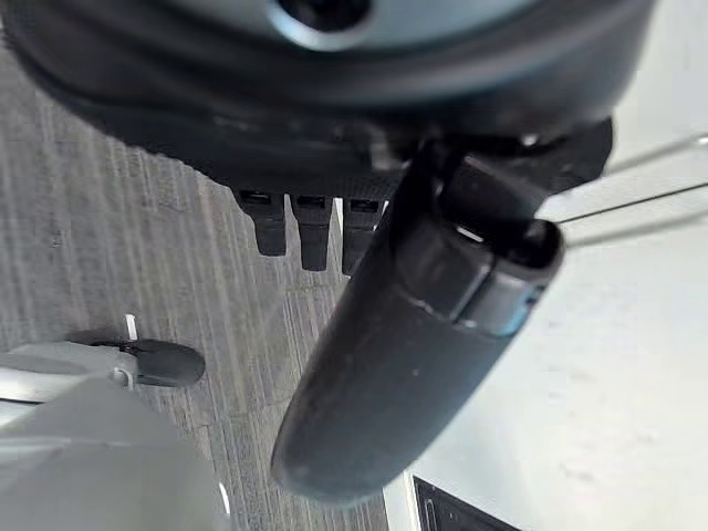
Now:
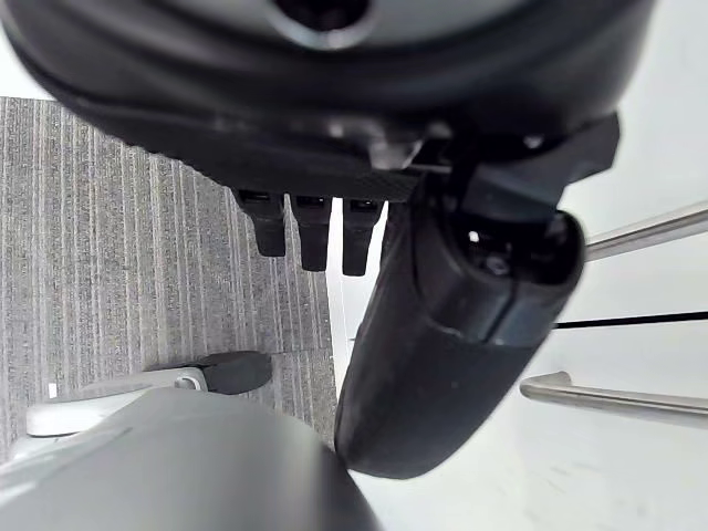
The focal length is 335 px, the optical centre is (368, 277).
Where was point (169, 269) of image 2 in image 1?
[213, 212]
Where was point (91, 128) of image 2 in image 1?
hidden
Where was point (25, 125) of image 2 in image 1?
hidden
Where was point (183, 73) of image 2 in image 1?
on the gripper
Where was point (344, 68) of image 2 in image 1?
on the gripper
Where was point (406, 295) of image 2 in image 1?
on the gripper
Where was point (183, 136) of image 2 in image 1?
on the gripper
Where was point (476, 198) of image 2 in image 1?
on the gripper
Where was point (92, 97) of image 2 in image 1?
on the gripper
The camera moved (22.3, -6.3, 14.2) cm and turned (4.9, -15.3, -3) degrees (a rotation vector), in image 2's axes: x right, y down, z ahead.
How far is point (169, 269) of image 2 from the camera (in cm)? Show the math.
Same point in image 1: (213, 212)
Lens distortion: small
Without the rotation = (213, 212) rotated by (-4.9, 15.3, 3) degrees = (315, 240)
Disparity in x = 315 − 169 = 146 px
Pixels from centre = 315 − 368 = -53 px
Depth = (focal length × move right − pixels from centre × move ahead) ÷ disparity = (335 × 22.3 − (-53) × 14.2) ÷ 146 = (7470.5 − (-752.6)) ÷ 146 = 8223.1 ÷ 146 = 56.3 cm
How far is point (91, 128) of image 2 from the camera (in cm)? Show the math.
Same point in image 1: hidden, so can't triangulate
Estimated depth ≈ 54.9 cm
